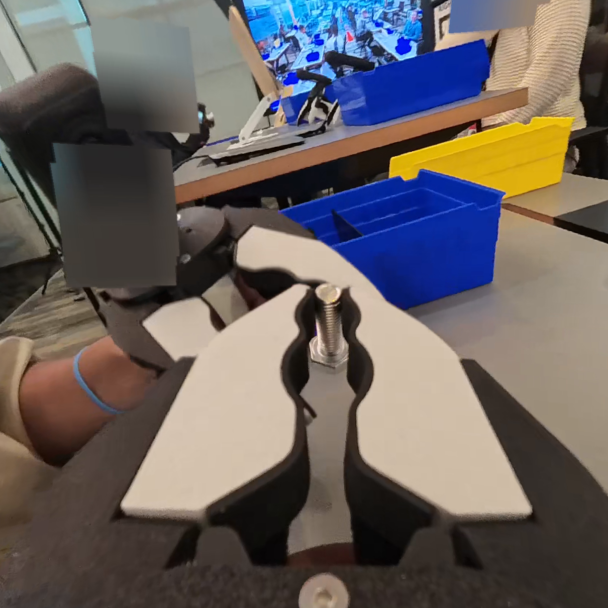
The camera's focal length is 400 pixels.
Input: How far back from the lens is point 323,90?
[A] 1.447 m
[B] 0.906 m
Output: [A] 1.447 m
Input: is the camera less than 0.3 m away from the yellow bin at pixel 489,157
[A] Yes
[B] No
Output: [B] No
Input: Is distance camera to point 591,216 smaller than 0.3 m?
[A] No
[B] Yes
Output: [A] No
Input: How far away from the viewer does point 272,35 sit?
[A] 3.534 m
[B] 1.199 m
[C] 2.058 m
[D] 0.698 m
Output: [A] 3.534 m
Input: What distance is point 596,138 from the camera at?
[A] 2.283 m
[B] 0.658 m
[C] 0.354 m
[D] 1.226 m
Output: [D] 1.226 m
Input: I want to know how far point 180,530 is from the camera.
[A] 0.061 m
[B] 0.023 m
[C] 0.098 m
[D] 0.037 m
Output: [A] 0.061 m
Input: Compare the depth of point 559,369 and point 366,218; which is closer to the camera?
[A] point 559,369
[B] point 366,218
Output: [A] point 559,369
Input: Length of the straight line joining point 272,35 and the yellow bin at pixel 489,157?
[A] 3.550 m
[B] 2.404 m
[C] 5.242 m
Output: [A] 3.550 m
